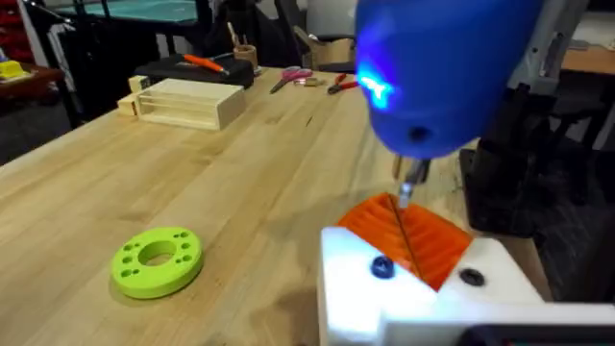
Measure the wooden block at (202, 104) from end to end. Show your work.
Real size ~ 21.1 cm
Opposite edges: (136, 98), (244, 109)
Apparent size = sqrt((244 - 136)**2 + (109 - 98)**2) = 109 px
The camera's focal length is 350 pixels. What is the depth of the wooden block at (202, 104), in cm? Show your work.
Distance from the camera = focal length * real size / apparent size = 350 * 21.1 / 109 = 67.8 cm
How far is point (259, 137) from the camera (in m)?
0.631
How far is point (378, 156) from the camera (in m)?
0.576
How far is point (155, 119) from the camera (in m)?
0.693
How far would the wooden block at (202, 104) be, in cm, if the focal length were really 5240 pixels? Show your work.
Distance from the camera = focal length * real size / apparent size = 5240 * 21.1 / 109 = 1014.3 cm
